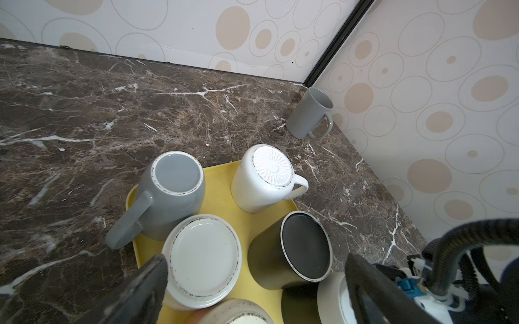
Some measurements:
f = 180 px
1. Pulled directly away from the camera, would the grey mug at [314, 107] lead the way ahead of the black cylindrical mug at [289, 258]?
yes
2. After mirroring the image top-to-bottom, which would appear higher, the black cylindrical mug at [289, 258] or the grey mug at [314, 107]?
the black cylindrical mug
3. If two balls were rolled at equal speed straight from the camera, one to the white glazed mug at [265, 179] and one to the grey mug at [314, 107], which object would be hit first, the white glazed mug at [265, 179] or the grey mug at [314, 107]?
the white glazed mug
